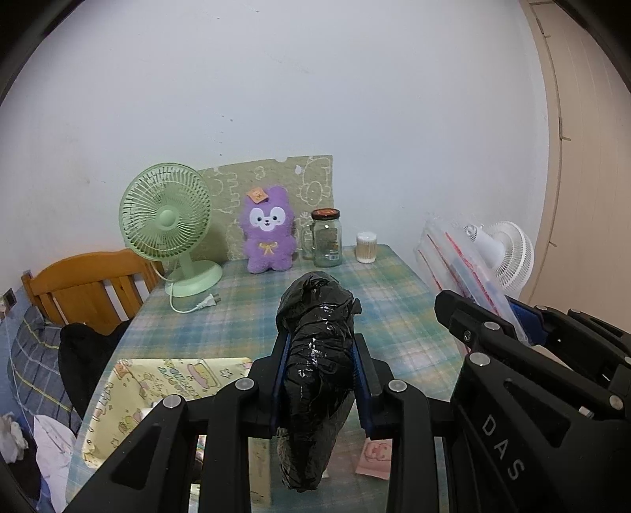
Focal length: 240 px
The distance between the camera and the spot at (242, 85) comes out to 46.8cm.
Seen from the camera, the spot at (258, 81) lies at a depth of 47.0cm.
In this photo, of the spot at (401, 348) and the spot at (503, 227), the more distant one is the spot at (503, 227).
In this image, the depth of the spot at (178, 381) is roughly 24.5cm.
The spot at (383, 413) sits 6.9cm from the camera.
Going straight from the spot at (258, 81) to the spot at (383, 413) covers 70.7cm.
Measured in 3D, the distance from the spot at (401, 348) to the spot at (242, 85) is 70.9cm.
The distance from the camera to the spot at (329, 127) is 56.7cm.
